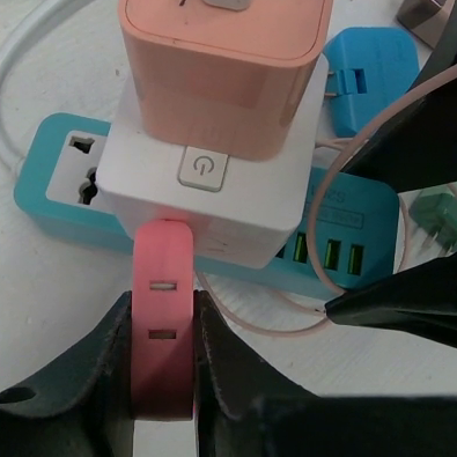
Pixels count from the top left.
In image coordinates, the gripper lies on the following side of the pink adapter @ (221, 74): left.
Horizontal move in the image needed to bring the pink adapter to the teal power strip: right.
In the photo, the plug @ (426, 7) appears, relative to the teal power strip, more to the right.
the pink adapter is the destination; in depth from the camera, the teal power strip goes closer
